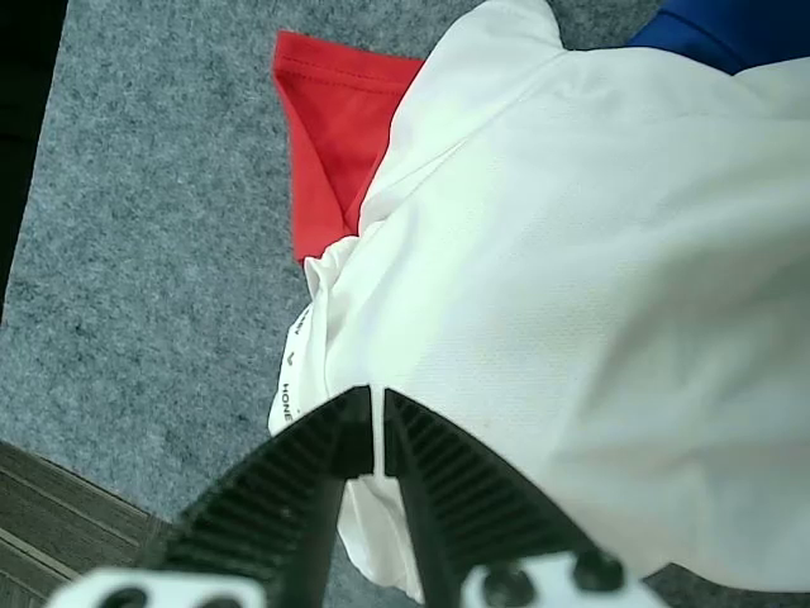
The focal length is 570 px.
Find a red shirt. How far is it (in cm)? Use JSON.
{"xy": [332, 141], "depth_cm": 25.7}
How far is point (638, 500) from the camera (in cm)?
16.7
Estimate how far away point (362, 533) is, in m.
0.196
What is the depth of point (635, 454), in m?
0.161
